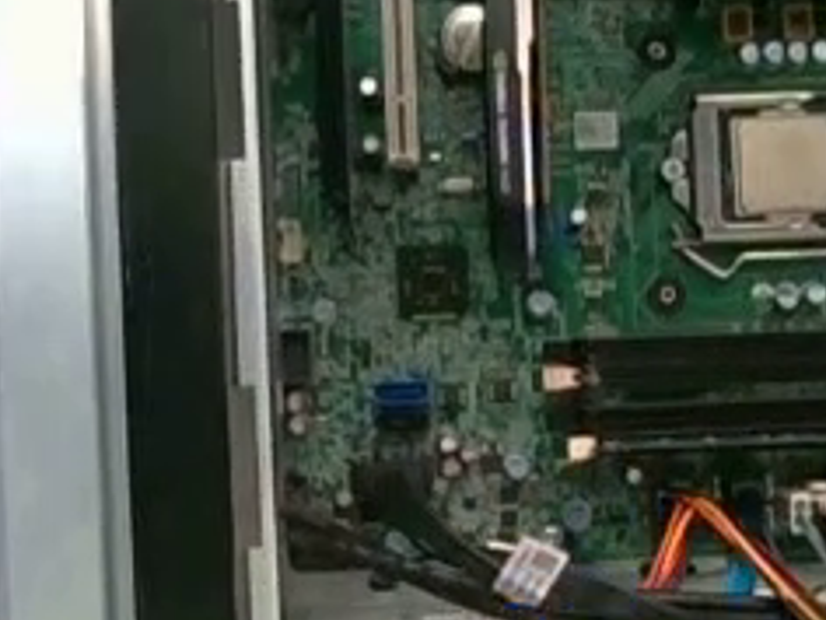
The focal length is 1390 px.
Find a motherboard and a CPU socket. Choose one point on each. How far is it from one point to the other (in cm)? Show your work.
Motherboard: at (670, 141), depth ~ 42.4 cm
CPU socket: at (778, 159), depth ~ 42.1 cm
Difference in the image plane ~ 3.3 cm
Depth difference = 42.4 - 42.1 = 0.3 cm
Total distance = sqrt(difference in the image plane**2 + depth difference**2) = sqrt(3.3**2 + 0.3**2) = 3.3 cm
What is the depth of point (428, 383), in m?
0.42
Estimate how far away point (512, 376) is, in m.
0.42
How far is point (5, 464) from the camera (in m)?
0.44
